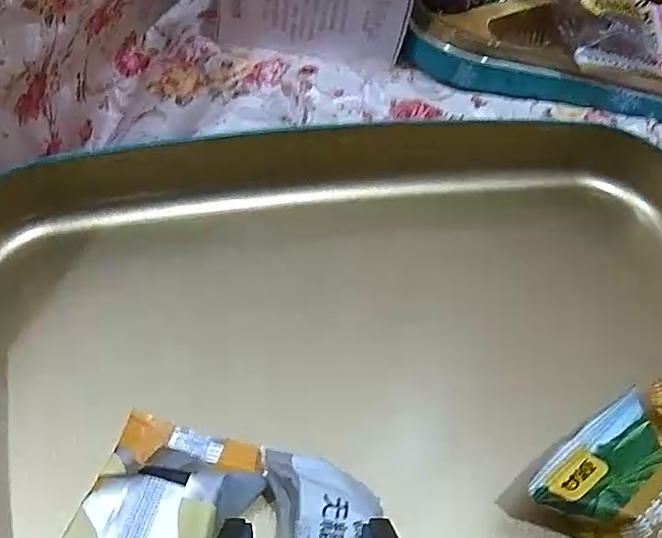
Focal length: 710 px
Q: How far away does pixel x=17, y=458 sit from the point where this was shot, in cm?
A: Approximately 20.5 cm.
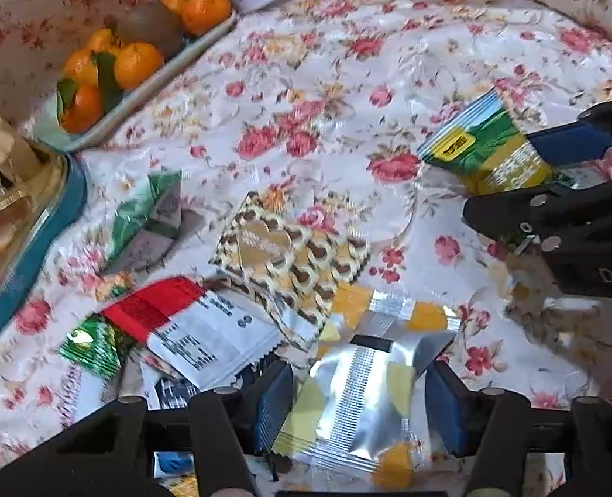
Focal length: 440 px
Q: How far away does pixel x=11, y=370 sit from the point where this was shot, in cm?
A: Approximately 21.6 cm.
